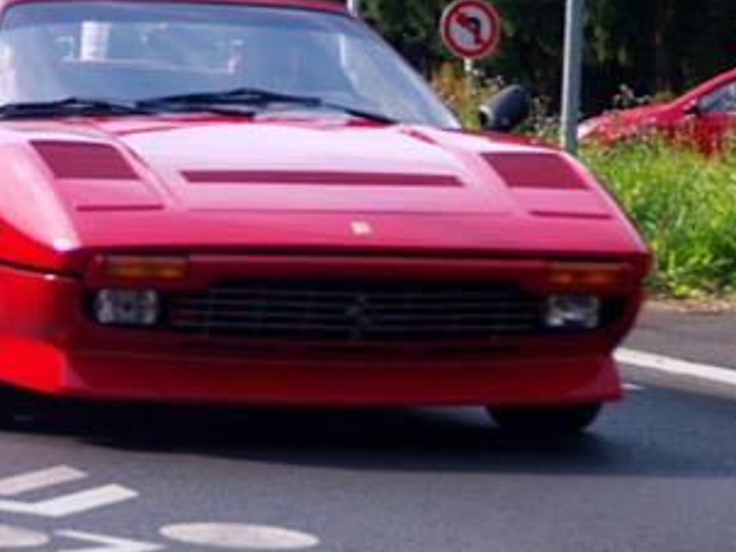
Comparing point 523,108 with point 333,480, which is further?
point 523,108

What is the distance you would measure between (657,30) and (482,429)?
3944 cm

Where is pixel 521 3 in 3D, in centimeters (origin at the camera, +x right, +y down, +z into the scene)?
(226, -403, 5198)

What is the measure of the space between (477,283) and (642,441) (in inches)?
53.7

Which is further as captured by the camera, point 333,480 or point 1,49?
point 1,49

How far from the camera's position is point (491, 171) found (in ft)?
35.0

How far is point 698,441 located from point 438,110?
1.40 m

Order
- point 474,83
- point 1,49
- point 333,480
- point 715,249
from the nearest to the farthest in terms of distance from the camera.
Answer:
point 333,480 → point 1,49 → point 715,249 → point 474,83

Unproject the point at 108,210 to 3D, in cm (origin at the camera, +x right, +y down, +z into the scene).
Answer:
(-75, -19, 1008)

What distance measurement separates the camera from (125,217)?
10.0 m

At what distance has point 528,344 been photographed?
10402 mm

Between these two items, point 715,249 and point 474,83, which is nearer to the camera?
point 715,249

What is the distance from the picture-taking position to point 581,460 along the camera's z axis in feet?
34.7

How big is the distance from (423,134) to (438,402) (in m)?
1.19

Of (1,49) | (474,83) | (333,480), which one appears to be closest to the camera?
(333,480)

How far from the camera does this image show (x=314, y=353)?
1016 cm

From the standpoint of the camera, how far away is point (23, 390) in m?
11.8

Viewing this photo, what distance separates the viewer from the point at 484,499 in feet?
31.2

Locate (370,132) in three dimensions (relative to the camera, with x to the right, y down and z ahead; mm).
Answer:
(8, -453, 11093)

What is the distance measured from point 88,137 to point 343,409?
1.82 m

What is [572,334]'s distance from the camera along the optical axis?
10.5m

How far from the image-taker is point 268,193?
10.2 meters

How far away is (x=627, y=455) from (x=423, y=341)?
0.95 metres
